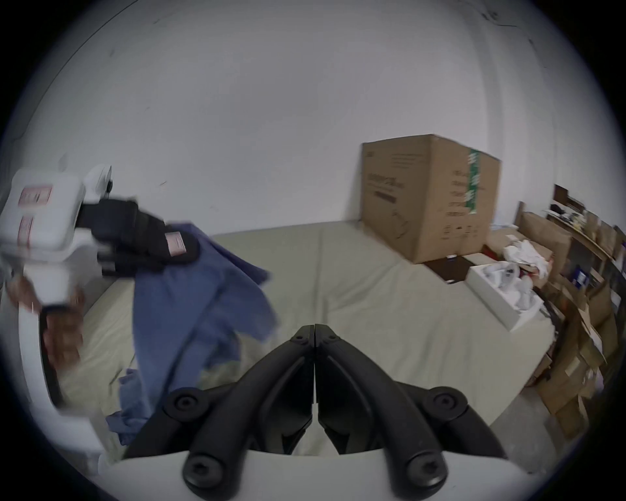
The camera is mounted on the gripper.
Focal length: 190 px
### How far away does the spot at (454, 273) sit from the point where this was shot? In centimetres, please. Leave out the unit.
58.4

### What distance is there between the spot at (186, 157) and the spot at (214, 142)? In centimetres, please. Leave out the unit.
20.2

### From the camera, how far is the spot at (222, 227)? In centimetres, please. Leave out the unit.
106.3

